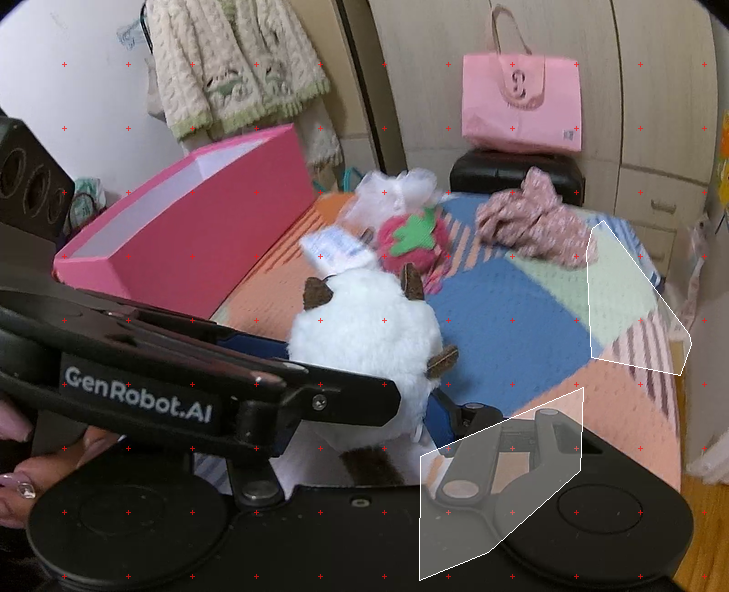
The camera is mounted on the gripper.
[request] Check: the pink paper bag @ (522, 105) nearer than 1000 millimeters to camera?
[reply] yes
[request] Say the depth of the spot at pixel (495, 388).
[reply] 177 millimeters
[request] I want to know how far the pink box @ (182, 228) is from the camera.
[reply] 249 millimeters
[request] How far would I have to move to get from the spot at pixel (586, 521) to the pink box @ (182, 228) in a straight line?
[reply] 299 millimeters
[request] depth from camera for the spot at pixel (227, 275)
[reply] 307 millimeters
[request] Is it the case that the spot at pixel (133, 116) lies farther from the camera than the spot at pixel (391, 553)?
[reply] yes
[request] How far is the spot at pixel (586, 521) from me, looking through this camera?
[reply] 39 millimeters
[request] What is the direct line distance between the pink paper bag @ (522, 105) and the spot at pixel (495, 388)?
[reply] 786 millimeters
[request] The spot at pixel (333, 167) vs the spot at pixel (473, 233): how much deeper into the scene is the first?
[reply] 936 millimeters
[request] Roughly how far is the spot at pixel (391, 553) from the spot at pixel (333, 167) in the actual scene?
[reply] 1339 millimeters
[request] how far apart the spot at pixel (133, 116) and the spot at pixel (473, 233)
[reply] 1506 millimeters
